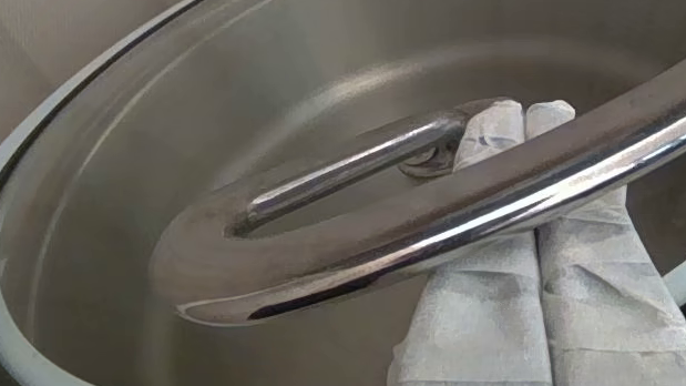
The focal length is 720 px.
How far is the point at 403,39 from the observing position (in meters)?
0.386

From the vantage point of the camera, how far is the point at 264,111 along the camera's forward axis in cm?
37.7

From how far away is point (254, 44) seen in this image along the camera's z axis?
14.64 inches

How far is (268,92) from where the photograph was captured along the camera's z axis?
379 millimetres

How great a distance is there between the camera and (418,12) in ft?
1.242

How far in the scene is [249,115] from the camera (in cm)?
37.3

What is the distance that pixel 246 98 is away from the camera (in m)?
0.371
